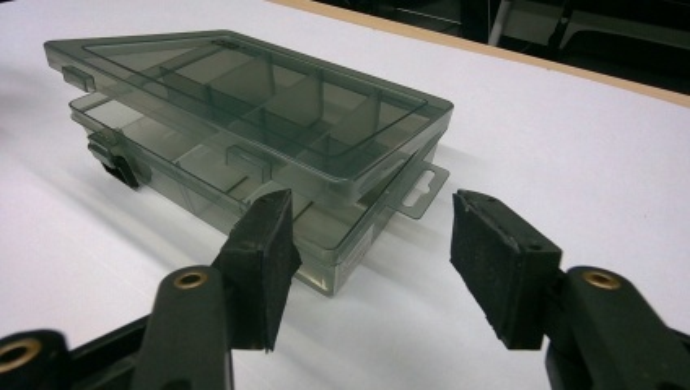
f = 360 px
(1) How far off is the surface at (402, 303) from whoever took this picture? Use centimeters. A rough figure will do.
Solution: 17cm
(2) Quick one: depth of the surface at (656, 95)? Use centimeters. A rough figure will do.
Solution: 39cm
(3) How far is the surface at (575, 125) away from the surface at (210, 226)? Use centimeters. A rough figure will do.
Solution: 29cm
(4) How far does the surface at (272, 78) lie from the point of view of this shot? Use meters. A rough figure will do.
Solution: 0.28m
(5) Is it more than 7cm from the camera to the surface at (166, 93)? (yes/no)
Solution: yes
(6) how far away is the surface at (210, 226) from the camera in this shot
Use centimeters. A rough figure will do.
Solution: 20cm
